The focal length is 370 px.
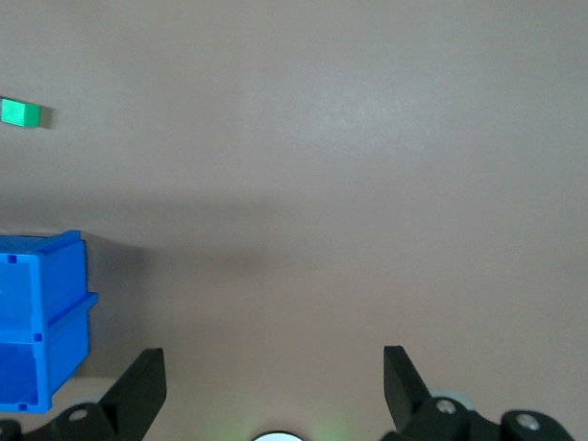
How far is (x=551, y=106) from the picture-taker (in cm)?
60.4

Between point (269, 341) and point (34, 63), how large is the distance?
624 mm

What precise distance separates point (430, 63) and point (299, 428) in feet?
2.343

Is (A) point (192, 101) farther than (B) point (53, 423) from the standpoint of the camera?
Yes

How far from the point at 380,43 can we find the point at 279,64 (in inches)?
6.59

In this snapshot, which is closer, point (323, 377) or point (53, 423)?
point (53, 423)

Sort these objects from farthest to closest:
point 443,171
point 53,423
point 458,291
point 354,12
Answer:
point 458,291, point 443,171, point 354,12, point 53,423

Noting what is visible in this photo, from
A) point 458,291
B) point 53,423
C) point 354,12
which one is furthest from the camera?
point 458,291

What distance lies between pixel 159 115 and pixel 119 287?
320 mm

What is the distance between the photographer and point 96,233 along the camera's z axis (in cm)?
66.6

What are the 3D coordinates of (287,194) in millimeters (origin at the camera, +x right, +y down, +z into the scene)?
(-11, -45, 644)

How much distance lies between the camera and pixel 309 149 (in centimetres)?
62.8

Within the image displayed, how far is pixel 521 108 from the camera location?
1.987 ft

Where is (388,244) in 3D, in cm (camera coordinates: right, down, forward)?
(16.8, 4.2, 65.7)

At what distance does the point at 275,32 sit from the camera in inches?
23.32

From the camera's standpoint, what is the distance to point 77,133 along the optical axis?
0.632 metres

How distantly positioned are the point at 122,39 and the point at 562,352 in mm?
957

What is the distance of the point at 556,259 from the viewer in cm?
65.4

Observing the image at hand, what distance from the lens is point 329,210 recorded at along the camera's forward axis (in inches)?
25.52

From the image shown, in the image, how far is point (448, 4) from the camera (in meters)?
0.577

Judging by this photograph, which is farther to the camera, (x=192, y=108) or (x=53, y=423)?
(x=192, y=108)

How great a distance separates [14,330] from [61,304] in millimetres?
200

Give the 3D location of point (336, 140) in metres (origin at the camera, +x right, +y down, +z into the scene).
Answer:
(0.072, -0.134, 0.624)
